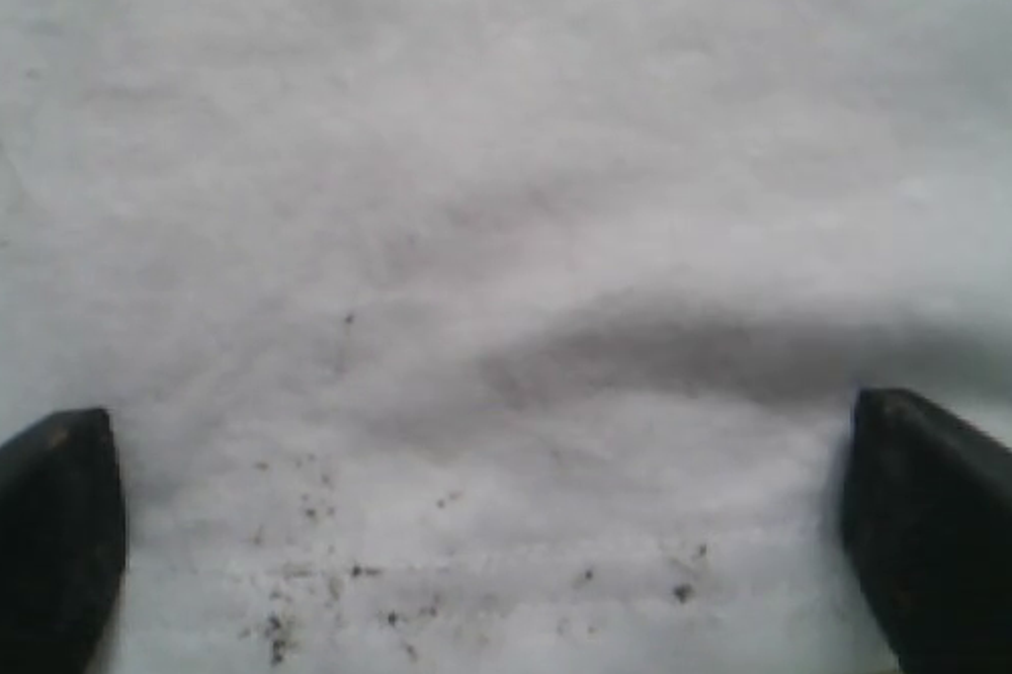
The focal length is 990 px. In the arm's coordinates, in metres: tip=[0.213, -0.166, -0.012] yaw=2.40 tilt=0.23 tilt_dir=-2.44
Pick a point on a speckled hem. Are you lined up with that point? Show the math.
Speckled hem: at (472, 557)
Where the gripper would land: (480, 462)
Gap right in the picture ≈ -0.001 m
Gap up in the picture ≈ -0.012 m
Picture right, in the arm's axes = (cos(yaw), sin(yaw)) = (cos(2.40), sin(2.40)) = (-0.737, 0.675)
Picture up, in the arm's axes = (-sin(yaw), cos(yaw)) = (-0.675, -0.737)
Move = gap right × picture right + gap up × picture up = -0.001 × (-0.737, 0.675) + (-0.012) × (-0.675, -0.737) = (0.009, 0.008) m
Target = tip + move = (0.213, -0.166) + (0.009, 0.008) = (0.222, -0.158) m
Length of the move = √(0.009² + 0.008²) = 0.012 m
Lined up (within 0.02 m)? 0.012 < 0.02, so yes
